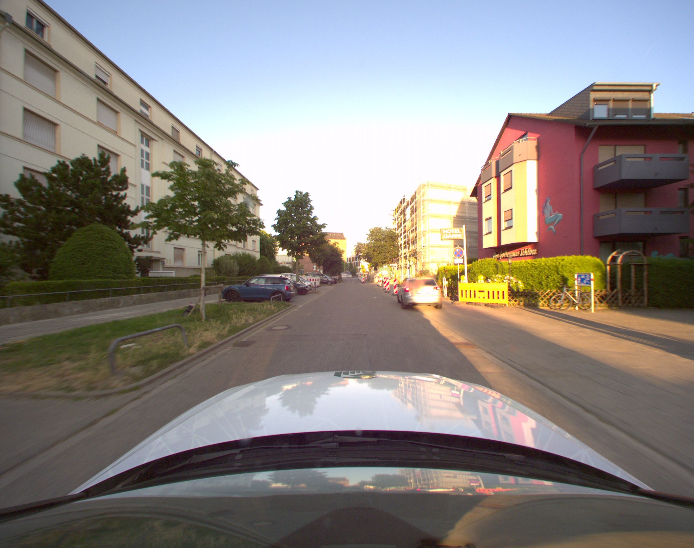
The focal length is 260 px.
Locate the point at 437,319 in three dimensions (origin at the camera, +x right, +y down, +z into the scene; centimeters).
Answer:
(301, 163, 911)

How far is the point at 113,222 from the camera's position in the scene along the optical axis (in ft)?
43.0

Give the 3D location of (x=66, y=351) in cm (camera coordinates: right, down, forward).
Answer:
(-546, 149, 497)

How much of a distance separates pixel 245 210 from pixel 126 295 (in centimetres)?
794

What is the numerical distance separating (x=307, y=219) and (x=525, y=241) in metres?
16.2

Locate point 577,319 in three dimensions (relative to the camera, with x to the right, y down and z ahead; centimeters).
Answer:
(754, 155, 869)

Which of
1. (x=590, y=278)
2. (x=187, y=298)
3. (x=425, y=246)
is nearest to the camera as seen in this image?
(x=590, y=278)

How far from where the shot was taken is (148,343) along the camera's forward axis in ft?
18.1

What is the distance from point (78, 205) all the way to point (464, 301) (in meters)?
19.2

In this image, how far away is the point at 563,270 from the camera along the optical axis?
11.7 metres

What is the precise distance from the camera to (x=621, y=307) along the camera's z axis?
35.7 ft

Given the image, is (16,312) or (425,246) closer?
(16,312)

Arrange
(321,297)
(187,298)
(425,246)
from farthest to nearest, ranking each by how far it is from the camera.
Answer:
(425,246) > (321,297) > (187,298)

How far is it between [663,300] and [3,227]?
91.6 ft

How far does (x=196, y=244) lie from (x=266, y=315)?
22.8 meters

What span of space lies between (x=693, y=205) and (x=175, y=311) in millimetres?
26068

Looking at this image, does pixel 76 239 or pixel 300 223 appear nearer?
pixel 76 239

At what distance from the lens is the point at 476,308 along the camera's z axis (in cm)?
1167

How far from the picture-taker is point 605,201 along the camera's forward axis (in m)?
15.1

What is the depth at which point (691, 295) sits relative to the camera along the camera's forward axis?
1047 cm

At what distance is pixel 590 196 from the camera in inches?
591

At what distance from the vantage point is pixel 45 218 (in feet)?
38.4

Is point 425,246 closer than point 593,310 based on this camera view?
No
